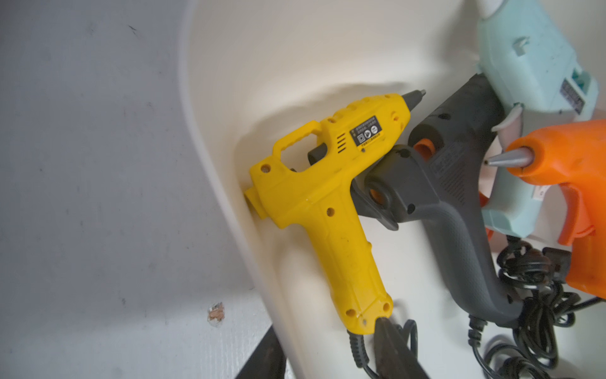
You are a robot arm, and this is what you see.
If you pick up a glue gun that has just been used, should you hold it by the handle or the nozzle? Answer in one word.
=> Handle
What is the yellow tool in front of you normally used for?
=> Melting and applying hot glue
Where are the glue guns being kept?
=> The glue guns are inside a white bin.
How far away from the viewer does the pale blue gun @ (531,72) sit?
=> 122 millimeters
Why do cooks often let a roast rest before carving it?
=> Resting helps the meat hold on to its juices when it is cut.
